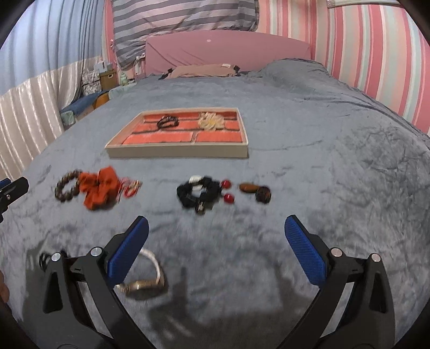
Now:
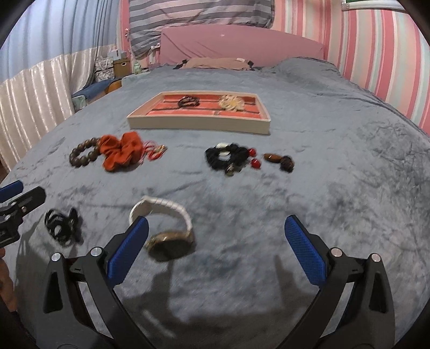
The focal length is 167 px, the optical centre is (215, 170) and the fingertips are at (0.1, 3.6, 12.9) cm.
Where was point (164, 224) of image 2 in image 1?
[140, 267]
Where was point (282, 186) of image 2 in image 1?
[256, 223]
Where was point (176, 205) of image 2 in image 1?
[147, 252]
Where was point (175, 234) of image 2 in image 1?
[146, 283]
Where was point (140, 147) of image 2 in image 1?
[116, 184]
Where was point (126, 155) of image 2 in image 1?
[102, 195]
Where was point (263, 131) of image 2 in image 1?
[241, 155]
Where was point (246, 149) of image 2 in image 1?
[219, 183]
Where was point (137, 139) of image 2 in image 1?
[112, 176]
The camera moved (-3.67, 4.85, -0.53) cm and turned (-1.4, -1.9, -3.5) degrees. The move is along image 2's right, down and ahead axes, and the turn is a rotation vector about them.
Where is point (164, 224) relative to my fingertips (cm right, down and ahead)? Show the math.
In image 1: (140, 267)
Lens distortion: too large to triangulate
Depth by eye ~ 17.6 cm
Right of the camera ~ -5.7 cm
Down from the camera ~ 6.1 cm
From the fingertips = (right, down, depth) - fingertips = (-5.7, 6.1, 17.6) - (0.1, 3.6, 12.9) = (-5.8, 2.5, 4.7) cm
Is that point where the fingertips would close? no
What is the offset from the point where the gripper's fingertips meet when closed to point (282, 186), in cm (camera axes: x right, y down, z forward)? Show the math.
In image 1: (256, 223)
Lens distortion: small
Corrected for the turn = (256, 223) rotated by (1.4, 1.9, 3.5) degrees = (258, 222)
Disparity in y = 222 - 186 = 36 px
Pixels from centre = 222 - 170 = 52 px
Depth = (focal length * move down - pixels from centre * move ahead) / disparity = (167 * 4.85 - 52 * (-0.53)) / 36 = (809.95 - (-27.56)) / 36 = 837.51 / 36 = 23.3 cm
Right of the camera ~ 10.0 cm
Down from the camera ~ 2.4 cm
From the fingertips = (right, down, depth) - fingertips = (10.0, 2.4, 23.3) - (0.1, 3.6, 12.9) = (9.9, -1.2, 10.4) cm
Is that point where the fingertips would close? no
